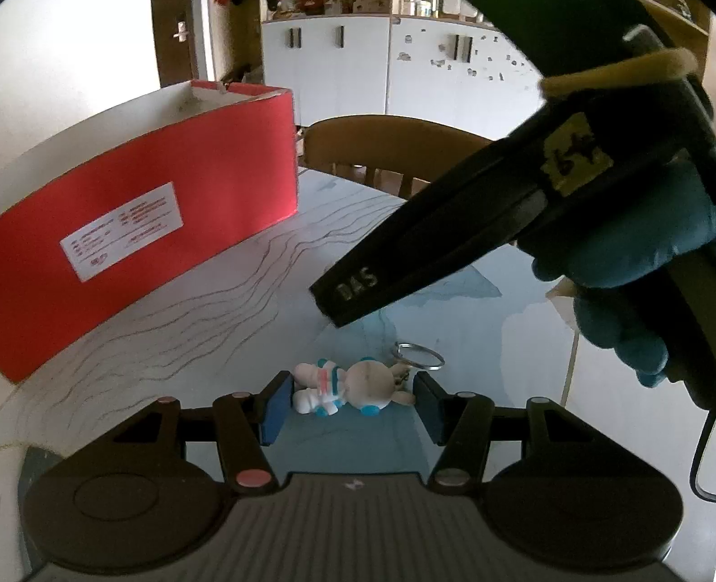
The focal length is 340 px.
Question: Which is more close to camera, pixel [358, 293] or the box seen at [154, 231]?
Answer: pixel [358, 293]

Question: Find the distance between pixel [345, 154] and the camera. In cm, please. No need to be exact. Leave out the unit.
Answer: 44

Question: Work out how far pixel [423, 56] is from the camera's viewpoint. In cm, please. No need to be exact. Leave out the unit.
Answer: 142

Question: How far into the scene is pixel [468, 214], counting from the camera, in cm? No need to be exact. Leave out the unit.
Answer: 7

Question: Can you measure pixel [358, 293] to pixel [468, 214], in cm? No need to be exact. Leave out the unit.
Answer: 4

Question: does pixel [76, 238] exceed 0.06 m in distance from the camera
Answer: yep

